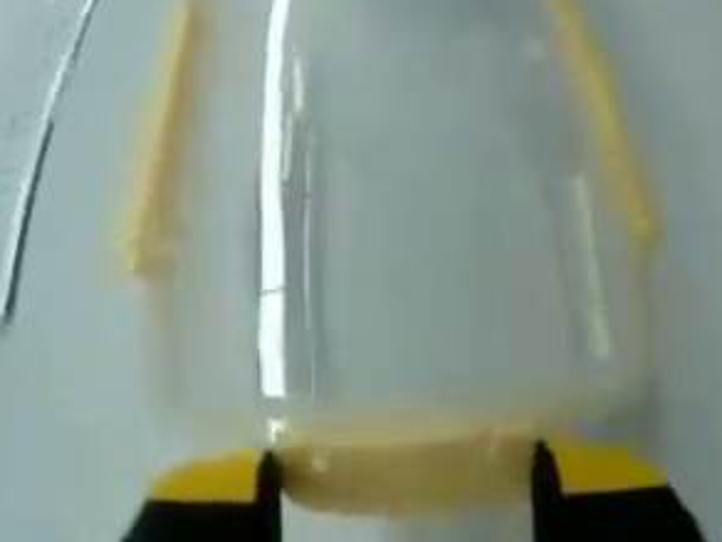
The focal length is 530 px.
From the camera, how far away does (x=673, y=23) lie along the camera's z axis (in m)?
0.239

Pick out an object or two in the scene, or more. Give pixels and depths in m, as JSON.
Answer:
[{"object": "end latch", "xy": [404, 471], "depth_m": 0.113}, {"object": "flat white strip", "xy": [33, 149], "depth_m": 0.271}]

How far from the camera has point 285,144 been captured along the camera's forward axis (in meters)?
0.244

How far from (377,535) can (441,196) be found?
0.145 m

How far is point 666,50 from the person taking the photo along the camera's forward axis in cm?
23.4

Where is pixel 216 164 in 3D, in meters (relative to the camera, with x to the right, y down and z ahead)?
(-0.072, -0.051, 0.246)

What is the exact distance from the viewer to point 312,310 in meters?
0.216

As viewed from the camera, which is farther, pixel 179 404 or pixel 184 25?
pixel 184 25

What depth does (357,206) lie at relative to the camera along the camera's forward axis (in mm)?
226

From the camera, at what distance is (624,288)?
20.0 centimetres

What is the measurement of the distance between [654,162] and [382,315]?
0.147 metres

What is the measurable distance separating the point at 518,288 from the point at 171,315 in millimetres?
151

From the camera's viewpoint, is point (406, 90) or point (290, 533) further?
point (406, 90)

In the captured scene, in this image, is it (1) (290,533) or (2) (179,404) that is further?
(2) (179,404)

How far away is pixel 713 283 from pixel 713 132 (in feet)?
0.272

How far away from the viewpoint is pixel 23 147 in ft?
0.898

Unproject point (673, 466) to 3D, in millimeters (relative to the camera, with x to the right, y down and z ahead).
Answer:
(124, 84, 173)

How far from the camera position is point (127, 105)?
10.61 inches
